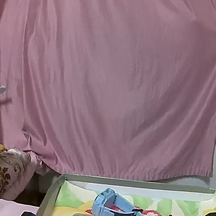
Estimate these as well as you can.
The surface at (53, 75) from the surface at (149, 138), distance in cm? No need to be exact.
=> 72
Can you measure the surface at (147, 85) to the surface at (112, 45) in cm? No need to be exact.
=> 33
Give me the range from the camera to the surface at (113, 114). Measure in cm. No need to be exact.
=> 122
